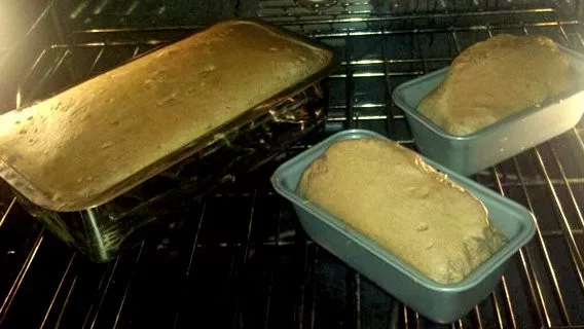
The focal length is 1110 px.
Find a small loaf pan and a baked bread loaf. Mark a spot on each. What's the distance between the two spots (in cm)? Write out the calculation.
Small loaf pan: pixel (389, 263), depth ≈ 69.1 cm
Baked bread loaf: pixel (402, 206), depth ≈ 72.1 cm
Gap in the image plane ≈ 3.6 cm
Depth gap = 72.1 - 69.1 = 3.0 cm
Total distance = √(gap in the image plane² + depth gap²) = √(3.6² + 3.0²) = 4.7 cm
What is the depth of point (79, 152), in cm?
78.0
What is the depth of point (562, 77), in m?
0.840
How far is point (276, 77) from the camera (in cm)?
85.0
